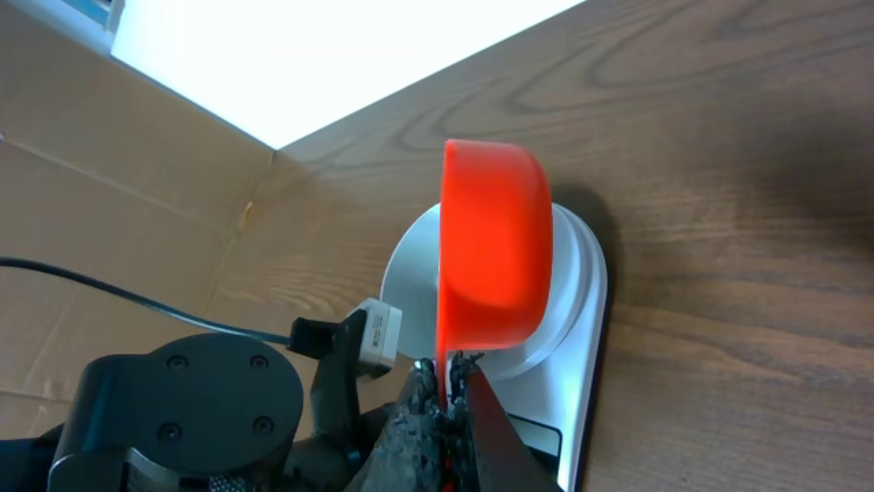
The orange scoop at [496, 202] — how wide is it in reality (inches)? 0.9
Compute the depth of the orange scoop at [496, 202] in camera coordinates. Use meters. 0.094
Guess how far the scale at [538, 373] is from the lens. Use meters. 0.287
